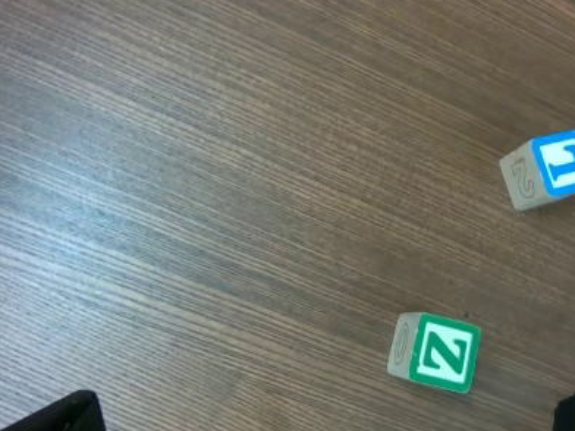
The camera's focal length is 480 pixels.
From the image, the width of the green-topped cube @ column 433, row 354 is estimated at 0.039 m.
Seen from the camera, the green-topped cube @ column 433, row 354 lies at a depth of 0.209 m.
